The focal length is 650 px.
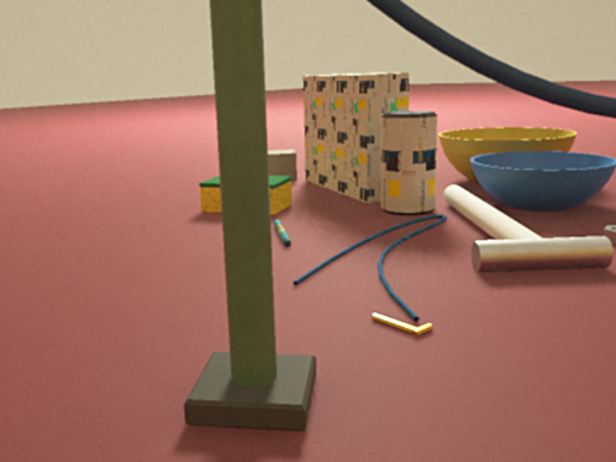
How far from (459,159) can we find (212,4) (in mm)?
706

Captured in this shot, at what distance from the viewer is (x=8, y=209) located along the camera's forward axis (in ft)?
2.953

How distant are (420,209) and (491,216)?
0.412ft

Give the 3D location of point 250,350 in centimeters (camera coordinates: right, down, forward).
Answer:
(-3.0, 6.3, 33.7)

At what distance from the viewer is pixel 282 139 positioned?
1713 millimetres

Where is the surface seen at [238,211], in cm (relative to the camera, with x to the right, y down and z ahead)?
(-3.5, -0.9, 31.9)

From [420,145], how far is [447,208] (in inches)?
4.03

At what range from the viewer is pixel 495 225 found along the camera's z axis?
0.656m

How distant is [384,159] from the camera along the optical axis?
2.602 ft

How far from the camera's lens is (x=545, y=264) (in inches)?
22.22

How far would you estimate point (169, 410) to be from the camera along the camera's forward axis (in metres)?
0.347

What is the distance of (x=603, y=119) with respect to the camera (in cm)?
193.6

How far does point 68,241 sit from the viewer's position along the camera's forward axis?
711 millimetres

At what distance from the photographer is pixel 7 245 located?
27.65 inches

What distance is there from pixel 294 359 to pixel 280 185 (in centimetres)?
47.0

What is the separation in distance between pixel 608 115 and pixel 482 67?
60 millimetres

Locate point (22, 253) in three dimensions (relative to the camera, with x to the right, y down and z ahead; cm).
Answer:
(-30.5, 2.4, 66.7)
